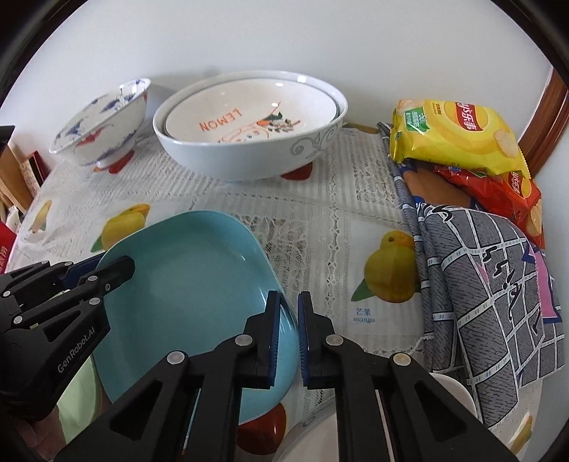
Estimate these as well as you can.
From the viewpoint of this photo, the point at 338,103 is 192 millimetres away.
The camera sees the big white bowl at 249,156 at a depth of 148 millimetres.
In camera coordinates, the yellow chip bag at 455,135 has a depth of 167 millimetres.
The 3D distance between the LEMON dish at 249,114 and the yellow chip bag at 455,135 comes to 254 millimetres.
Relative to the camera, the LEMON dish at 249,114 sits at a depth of 250 millimetres.
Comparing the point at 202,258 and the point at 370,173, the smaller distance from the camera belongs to the point at 202,258.
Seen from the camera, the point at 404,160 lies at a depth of 228 millimetres.
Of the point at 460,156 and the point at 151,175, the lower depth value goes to the point at 460,156.
